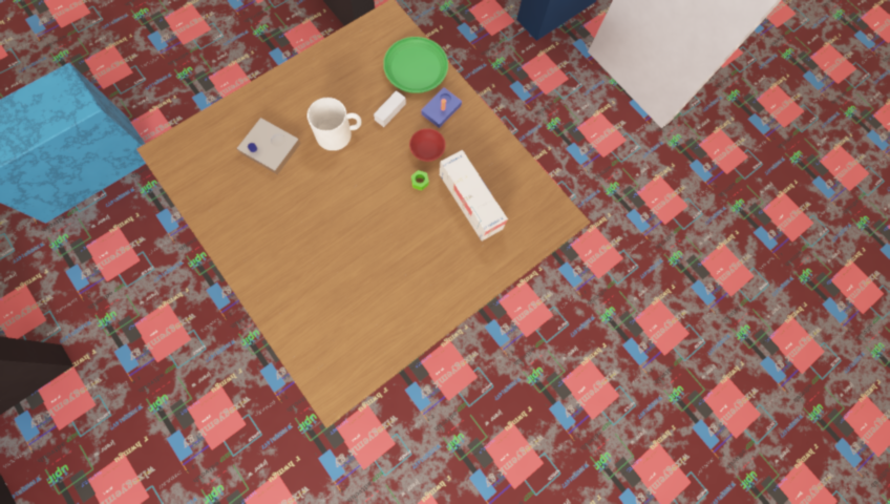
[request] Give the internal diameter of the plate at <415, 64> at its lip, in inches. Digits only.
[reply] 6.2
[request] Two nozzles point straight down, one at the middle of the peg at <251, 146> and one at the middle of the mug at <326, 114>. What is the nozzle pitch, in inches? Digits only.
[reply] 7.5
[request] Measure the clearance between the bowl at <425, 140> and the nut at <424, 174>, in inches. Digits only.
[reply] 1.0
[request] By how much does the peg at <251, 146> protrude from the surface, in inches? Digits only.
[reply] 0.5
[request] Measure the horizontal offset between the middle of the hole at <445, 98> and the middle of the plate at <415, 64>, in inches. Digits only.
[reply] 4.9
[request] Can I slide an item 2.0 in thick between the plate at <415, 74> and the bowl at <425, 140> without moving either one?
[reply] yep
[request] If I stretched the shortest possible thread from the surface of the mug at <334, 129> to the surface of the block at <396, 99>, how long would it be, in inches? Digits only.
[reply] 1.7
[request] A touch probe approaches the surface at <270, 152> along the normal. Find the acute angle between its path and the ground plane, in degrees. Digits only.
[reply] 89
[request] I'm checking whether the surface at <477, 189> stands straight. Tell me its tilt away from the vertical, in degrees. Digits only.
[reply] 90
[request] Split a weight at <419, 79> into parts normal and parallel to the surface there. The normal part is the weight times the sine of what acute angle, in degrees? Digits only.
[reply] 90
